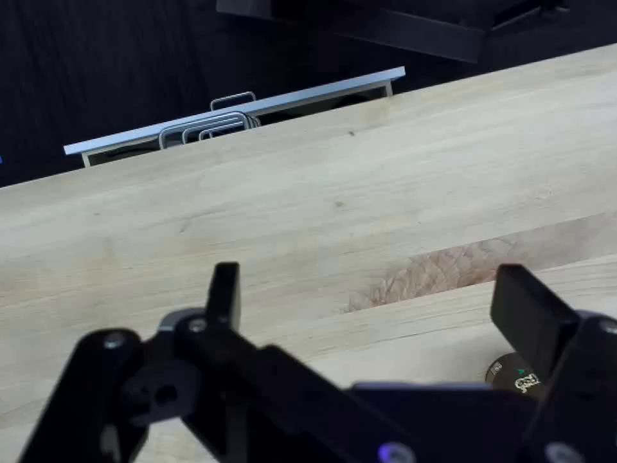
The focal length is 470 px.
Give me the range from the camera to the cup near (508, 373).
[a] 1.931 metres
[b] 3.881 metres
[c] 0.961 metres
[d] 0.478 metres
d
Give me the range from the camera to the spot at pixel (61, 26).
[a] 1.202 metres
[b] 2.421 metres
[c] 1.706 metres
a
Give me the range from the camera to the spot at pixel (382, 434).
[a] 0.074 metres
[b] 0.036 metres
a
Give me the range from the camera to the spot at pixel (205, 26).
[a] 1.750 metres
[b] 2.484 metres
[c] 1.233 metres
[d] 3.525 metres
c
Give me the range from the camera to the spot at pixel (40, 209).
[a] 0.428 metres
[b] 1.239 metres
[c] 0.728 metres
a
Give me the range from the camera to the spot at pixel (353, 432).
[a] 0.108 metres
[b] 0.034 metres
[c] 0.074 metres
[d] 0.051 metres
c
